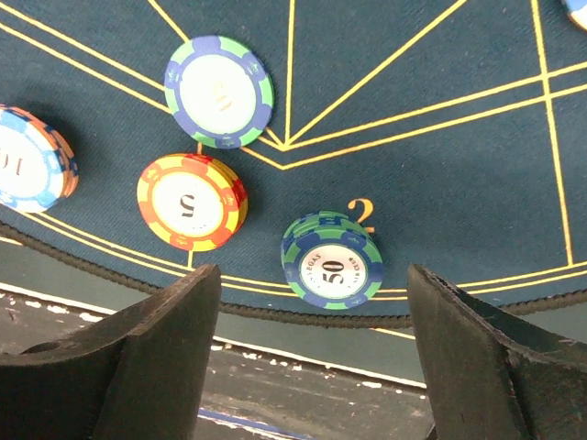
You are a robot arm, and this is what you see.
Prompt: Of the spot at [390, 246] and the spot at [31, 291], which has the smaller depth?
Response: the spot at [390, 246]

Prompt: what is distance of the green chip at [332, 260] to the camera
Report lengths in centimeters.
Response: 16 centimeters

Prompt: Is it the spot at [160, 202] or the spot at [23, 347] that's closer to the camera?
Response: the spot at [160, 202]

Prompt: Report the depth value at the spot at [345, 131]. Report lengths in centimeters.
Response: 15 centimeters

